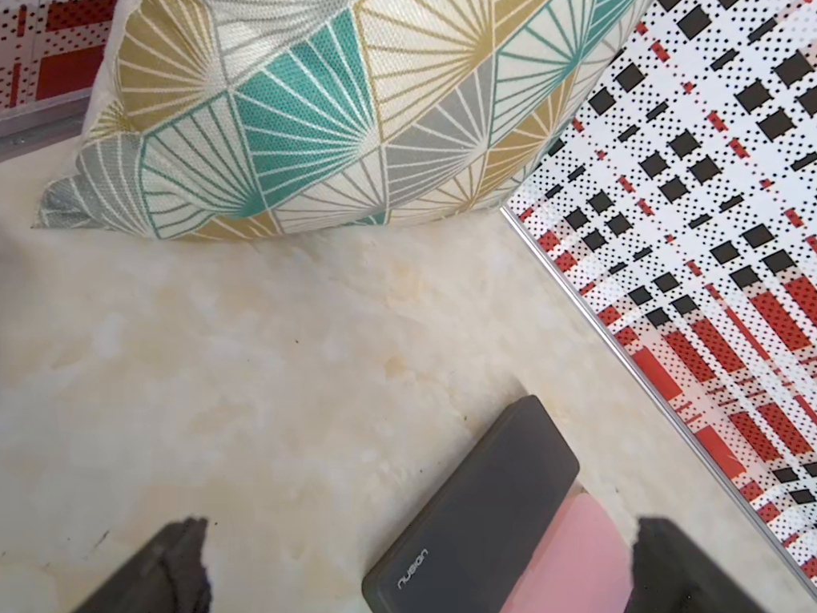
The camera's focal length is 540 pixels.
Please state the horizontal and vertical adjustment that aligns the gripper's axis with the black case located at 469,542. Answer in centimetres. To line the gripper up with the black case located at 469,542 in its own frame, it should move 3.5 cm to the right and 22.3 cm down.
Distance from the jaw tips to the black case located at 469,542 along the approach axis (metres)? Approx. 0.162 m.
